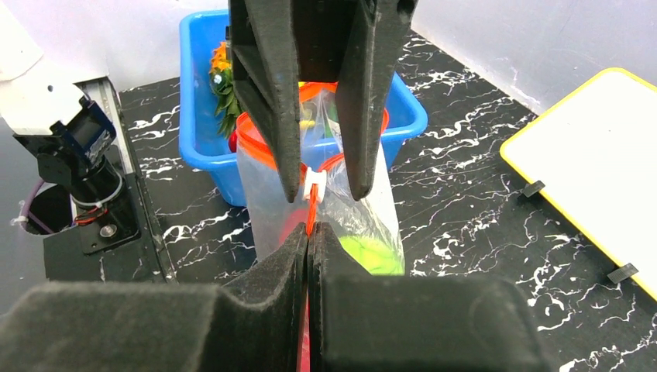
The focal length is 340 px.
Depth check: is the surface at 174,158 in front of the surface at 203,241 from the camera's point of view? No.
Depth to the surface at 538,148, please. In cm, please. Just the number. 51
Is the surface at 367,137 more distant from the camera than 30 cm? No.
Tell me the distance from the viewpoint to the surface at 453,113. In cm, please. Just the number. 65
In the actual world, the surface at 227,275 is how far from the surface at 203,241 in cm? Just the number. 6
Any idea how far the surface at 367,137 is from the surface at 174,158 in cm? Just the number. 48
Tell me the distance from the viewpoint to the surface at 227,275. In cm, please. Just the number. 42
